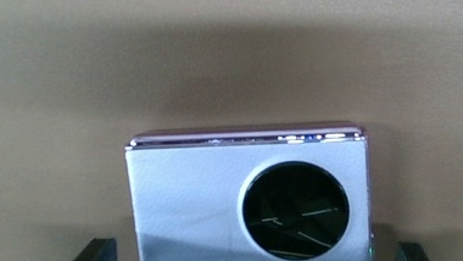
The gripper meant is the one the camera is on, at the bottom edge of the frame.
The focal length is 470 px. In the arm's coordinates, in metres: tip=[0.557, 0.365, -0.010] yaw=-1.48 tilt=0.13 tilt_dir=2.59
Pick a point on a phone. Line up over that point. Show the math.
Phone: at (249, 253)
Where the gripper would land: (258, 252)
Error right in the image ~ 0.000 m
Error up in the image ~ 0.010 m
Image right, in the arm's axes = (cos(yaw), sin(yaw)) = (cos(-1.48), sin(-1.48)) = (0.091, -0.996)
Image up, in the arm's axes = (-sin(yaw), cos(yaw)) = (0.996, 0.091)
Move = error right * image right + error up * image up = 0.000 * (0.091, -0.996) + 0.010 * (0.996, 0.091) = (0.010, 0.001) m
Target = tip + move = (0.557, 0.365) + (0.010, 0.001) = (0.567, 0.366) m
Length of the move = sqrt(0.010**2 + 0.001**2) = 0.010 m
Lined up to begin with (within 0.02 m)? 0.010 < 0.02, so yes
